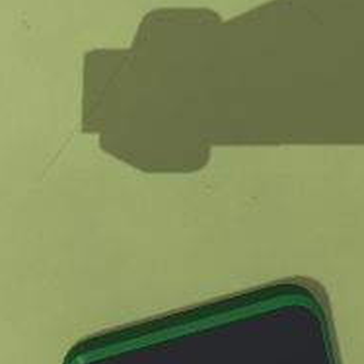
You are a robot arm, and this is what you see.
How far back from the lens is the surface at column 267, row 1? Round it.
0.15 metres
Guess how far the surface at column 47, row 63 is from the lens. Round it.
0.15 metres
Give the depth of the surface at column 230, row 107 relative to the camera. Round it.
0.16 metres
